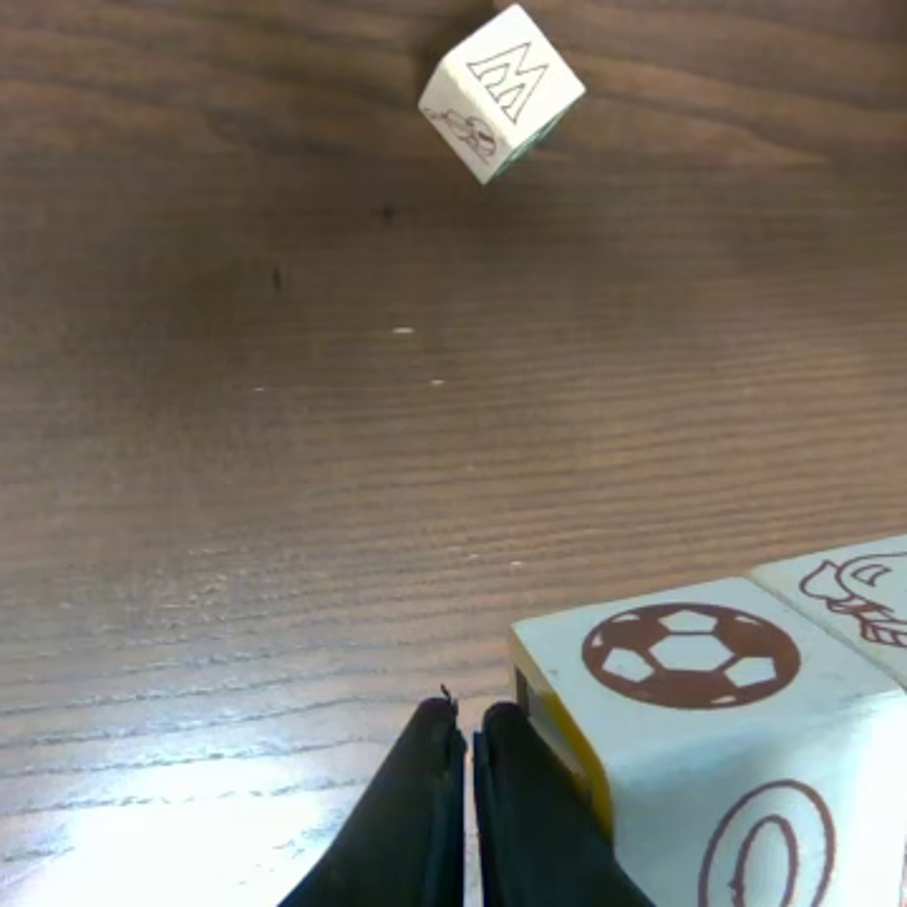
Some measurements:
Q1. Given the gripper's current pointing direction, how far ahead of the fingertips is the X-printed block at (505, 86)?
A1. approximately 16.8 centimetres

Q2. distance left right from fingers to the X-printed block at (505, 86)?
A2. 0.9 centimetres to the right

